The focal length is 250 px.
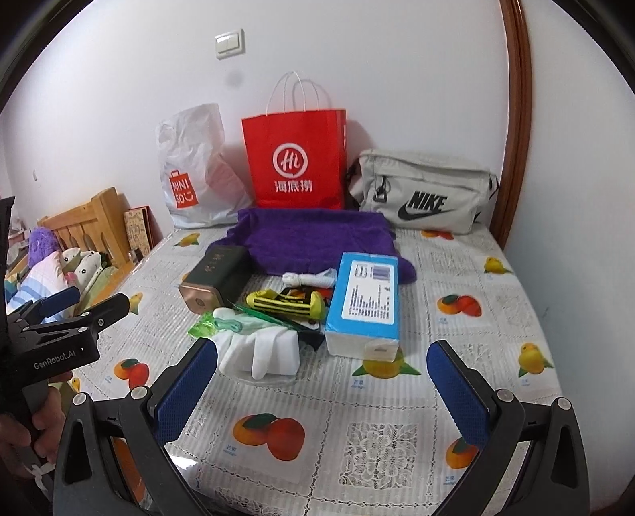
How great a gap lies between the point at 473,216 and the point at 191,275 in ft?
2.07

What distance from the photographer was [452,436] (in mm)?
193

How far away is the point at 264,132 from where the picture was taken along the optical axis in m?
0.52

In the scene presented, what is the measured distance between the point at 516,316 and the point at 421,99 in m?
0.56

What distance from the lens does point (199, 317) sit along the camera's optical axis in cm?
37.8

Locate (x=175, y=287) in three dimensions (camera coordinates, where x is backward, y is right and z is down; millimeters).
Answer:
(-443, -291, 58)

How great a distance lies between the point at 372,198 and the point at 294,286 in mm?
301

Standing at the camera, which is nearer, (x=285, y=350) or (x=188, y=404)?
(x=188, y=404)

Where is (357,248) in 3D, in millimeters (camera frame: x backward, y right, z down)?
(-490, 80, -18)

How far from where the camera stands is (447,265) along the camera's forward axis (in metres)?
0.45

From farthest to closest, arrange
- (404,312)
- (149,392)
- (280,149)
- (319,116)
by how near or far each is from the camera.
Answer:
(280,149)
(319,116)
(404,312)
(149,392)

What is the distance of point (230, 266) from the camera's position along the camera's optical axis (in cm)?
38.7

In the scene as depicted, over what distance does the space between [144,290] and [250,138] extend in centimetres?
42.8

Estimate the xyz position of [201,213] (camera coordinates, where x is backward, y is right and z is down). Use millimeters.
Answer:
(-589, -304, -119)

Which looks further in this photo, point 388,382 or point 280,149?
point 280,149

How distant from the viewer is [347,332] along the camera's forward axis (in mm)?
275

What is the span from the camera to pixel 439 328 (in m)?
0.33

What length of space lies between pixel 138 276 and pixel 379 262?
538mm

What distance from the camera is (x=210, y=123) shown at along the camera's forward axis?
481 millimetres

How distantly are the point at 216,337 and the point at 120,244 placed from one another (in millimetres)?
936

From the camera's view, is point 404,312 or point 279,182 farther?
point 279,182

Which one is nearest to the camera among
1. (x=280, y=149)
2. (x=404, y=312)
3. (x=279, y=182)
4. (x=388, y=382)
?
(x=388, y=382)

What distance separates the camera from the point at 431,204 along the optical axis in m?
0.52
